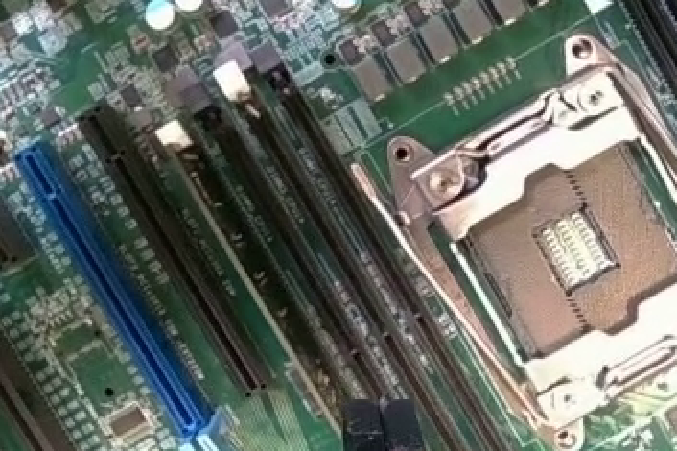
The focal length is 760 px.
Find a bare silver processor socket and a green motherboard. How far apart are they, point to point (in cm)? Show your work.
Bare silver processor socket: at (572, 260), depth: about 20.9 cm
Green motherboard: at (342, 27), depth: about 20.7 cm
Difference across the image: about 9.0 cm
Depth difference = 20.9 - 20.7 = 0.2 cm
Straight-line distance = sqrt(difference across the image^2 + depth difference^2) = sqrt(9.0^2 + 0.2^2) = 9.0 cm
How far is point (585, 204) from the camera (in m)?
0.207
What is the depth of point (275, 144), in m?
0.203
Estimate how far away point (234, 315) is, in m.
0.211
